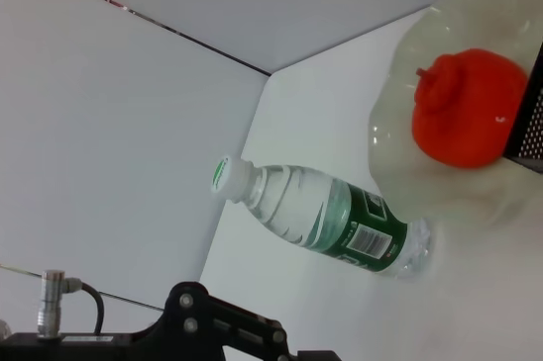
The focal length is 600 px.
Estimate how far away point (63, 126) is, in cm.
85.5
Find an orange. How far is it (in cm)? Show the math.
Position in the image: (463, 118)
Edge pixels: (443, 164), (481, 49)
Size in pixels = sqrt((481 - 443)^2 + (164 - 49)^2) = 121 px
Actual size: about 8.6 cm
Depth = focal length * actual size / size in pixels = 600 * 8.6 / 121 = 42.6 cm
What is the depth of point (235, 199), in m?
0.44
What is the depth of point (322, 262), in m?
0.61
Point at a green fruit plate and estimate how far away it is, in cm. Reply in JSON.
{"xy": [399, 173], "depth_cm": 47.4}
